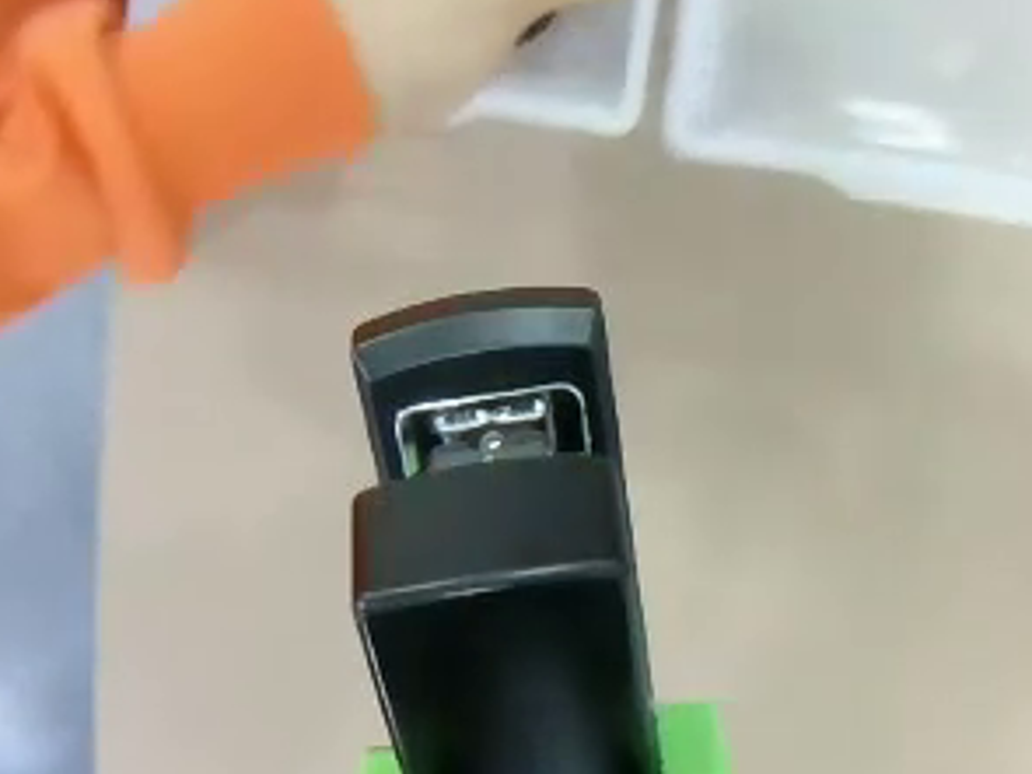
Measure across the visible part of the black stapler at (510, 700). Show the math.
Real size ≈ 2.6 cm
Endpoints: (386, 717), (650, 681)
Size in pixels = √((650 - 386)² + (717 - 681)²) = 266 px
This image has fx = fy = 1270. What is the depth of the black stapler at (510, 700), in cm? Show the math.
Distance = focal length · real size / size in pixels = 1270 · 2.6 / 266 = 12.4 cm
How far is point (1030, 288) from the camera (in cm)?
50.6
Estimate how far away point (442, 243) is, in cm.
55.7
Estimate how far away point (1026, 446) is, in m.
0.521
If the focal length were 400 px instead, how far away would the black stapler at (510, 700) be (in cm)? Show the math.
Distance = focal length · real size / size in pixels = 400 · 2.6 / 266 = 3.9 cm
